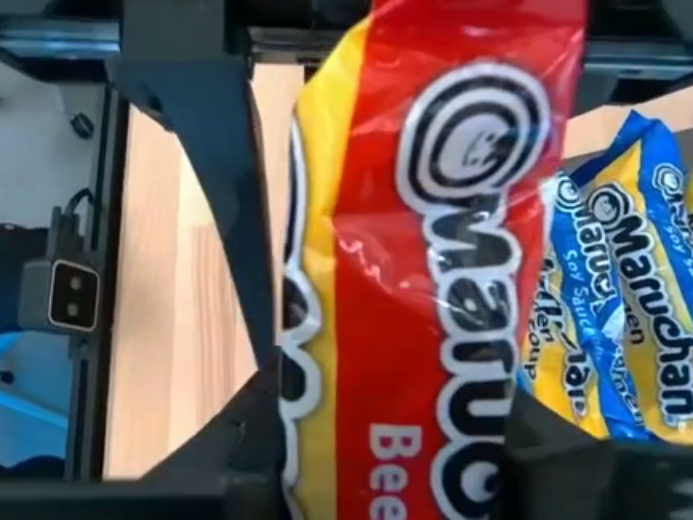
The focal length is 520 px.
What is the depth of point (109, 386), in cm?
36.3
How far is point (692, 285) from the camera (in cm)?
18.8
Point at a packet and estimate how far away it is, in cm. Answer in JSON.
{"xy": [434, 103], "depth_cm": 5.5}
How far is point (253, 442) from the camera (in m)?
0.066
